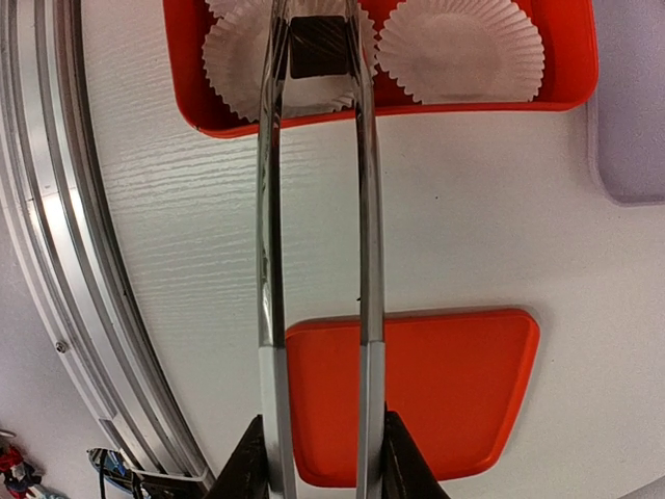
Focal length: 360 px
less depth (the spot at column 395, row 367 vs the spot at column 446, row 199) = the spot at column 446, row 199
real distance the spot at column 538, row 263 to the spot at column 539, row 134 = 3.3 in
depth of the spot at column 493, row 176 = 7.4 in
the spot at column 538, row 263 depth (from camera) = 8.1 in
